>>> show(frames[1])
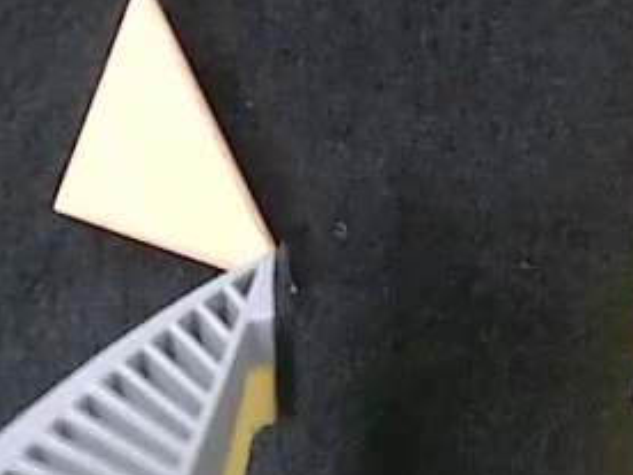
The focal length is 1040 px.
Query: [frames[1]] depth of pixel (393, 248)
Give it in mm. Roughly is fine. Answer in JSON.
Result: {"value_mm": 146}
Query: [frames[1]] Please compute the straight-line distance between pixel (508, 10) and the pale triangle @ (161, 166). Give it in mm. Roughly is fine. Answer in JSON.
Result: {"value_mm": 55}
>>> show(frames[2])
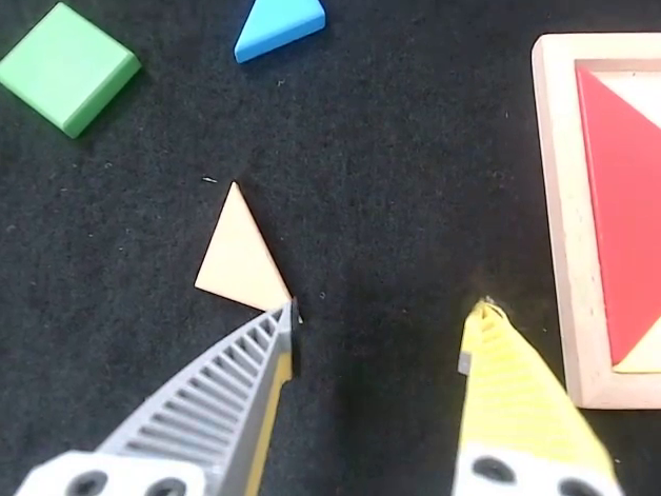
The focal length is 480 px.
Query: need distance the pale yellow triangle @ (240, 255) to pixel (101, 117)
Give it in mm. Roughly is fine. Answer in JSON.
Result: {"value_mm": 71}
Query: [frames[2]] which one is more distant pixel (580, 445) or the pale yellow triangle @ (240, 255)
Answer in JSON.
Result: {"value": "pale yellow triangle @ (240, 255)"}
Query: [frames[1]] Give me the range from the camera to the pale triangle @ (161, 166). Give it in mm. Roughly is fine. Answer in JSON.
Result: {"value_mm": 141}
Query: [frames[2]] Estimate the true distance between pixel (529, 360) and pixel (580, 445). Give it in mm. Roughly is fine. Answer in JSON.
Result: {"value_mm": 25}
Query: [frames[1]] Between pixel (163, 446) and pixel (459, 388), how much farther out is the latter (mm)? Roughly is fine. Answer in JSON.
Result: {"value_mm": 46}
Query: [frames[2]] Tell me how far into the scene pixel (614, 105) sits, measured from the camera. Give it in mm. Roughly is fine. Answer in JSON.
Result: {"value_mm": 155}
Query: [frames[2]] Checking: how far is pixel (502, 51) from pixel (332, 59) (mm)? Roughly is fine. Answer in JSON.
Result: {"value_mm": 59}
